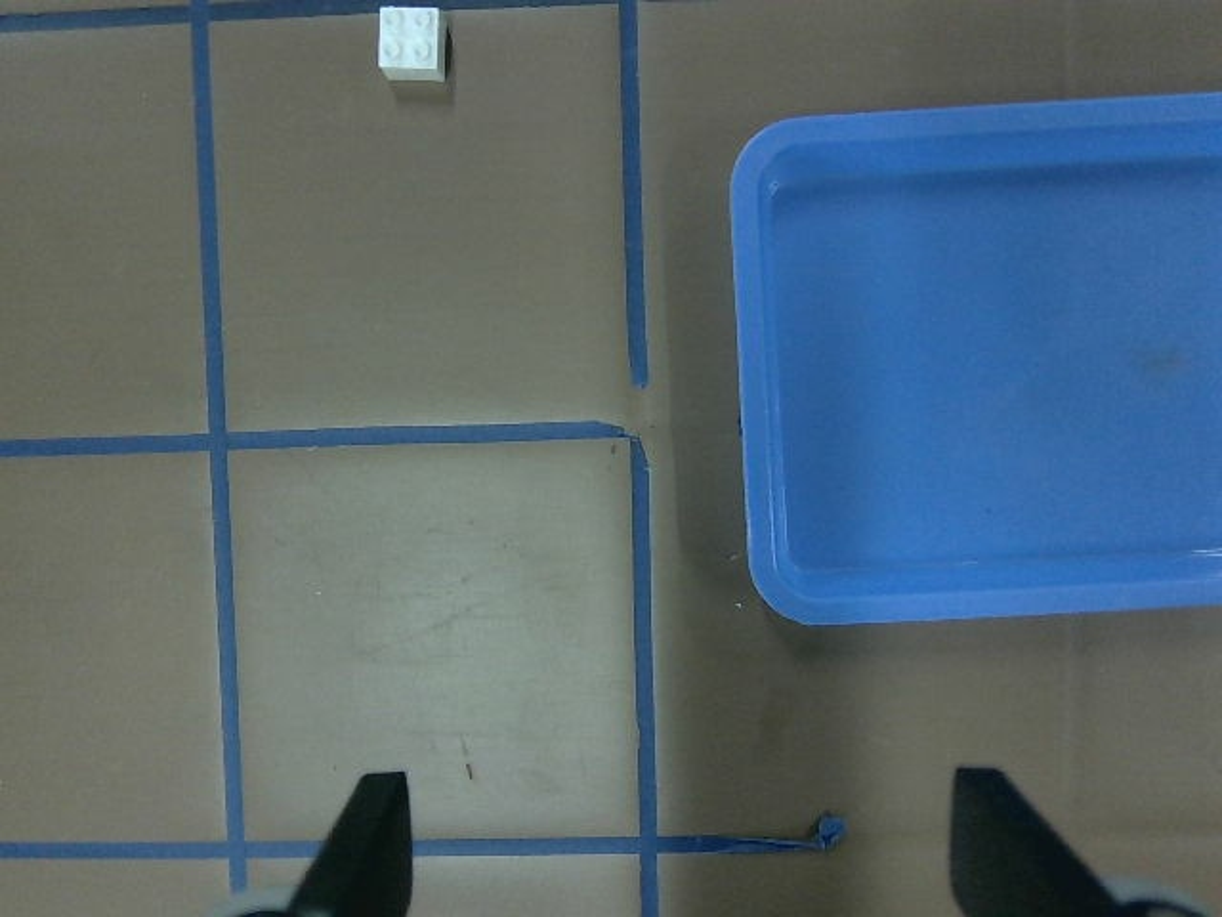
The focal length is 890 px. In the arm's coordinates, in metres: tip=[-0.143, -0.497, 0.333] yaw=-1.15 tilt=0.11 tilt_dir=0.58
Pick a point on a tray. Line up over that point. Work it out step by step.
Tray: at (993, 383)
Going straight down, the gripper lands at: (655, 560)
Error right in the picture ≈ 0.191 m
Error up in the picture ≈ 0.095 m
Picture right, in the arm's axes = (cos(yaw), sin(yaw)) = (cos(-1.15), sin(-1.15)) = (0.408, -0.913)
Picture up, in the arm's axes = (-sin(yaw), cos(yaw)) = (0.913, 0.408)
Move = error right · picture right + error up · picture up = 0.191 · (0.408, -0.913) + 0.095 · (0.913, 0.408) = (0.165, -0.136) m
Target = tip + move = (-0.143, -0.497) + (0.165, -0.136) = (0.022, -0.633) m
Distance to move = √(0.165² + (-0.136)²) = 0.214 m
Lined up to begin with (within 0.02 m)? 0.214 ≥ 0.02, so no
